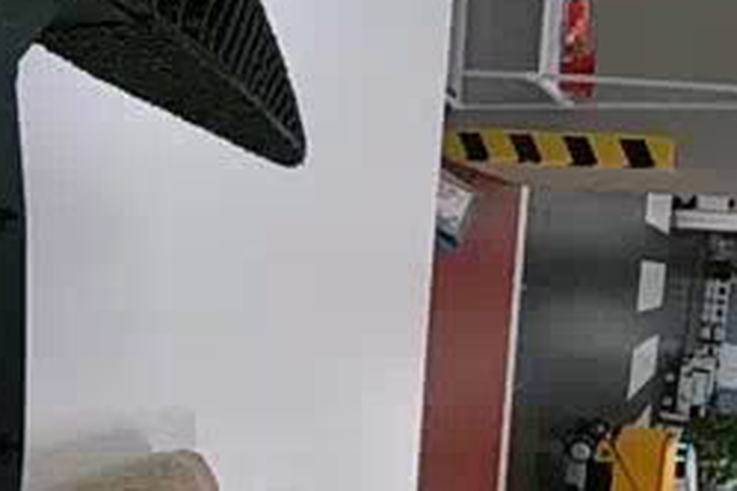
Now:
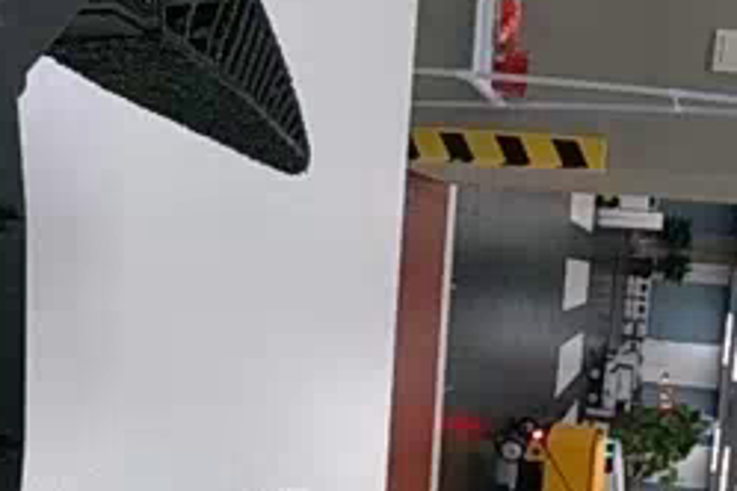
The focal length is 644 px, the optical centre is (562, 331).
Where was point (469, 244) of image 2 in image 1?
[539, 244]
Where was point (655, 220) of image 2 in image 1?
[734, 221]
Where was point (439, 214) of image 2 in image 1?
[510, 215]
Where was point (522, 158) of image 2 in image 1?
[589, 158]
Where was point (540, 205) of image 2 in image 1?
[613, 206]
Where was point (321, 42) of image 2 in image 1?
[343, 43]
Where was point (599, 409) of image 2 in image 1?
[673, 413]
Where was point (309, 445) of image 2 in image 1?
[331, 427]
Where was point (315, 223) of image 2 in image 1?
[338, 215]
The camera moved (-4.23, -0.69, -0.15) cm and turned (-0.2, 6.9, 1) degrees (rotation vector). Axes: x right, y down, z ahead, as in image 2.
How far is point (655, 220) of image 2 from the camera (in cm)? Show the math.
Same point in image 1: (734, 221)
Lens distortion: small
With the camera's turn undone = (734, 221) rotated by (0.2, -6.9, -1) degrees = (651, 219)
Parallax in x = 651 - 655 = -4 px, too small to triangulate
Depth by eye ~ 903.4 cm
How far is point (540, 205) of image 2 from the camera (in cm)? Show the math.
Same point in image 1: (613, 206)
Lens distortion: small
With the camera's turn undone = (613, 206) rotated by (0.2, -6.9, -1) degrees = (533, 204)
Parallax in x = 533 - 540 = -7 px, too small to triangulate
Depth by eye ~ 528.3 cm
